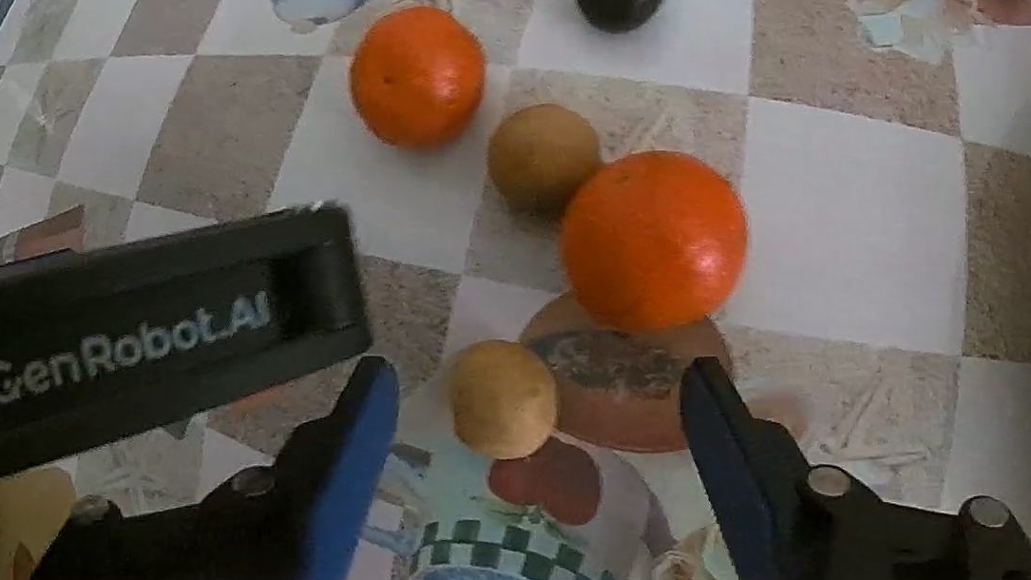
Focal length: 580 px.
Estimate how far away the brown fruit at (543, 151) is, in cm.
13.6
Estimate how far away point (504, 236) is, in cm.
14.9
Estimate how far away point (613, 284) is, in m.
0.113
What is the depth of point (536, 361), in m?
0.123
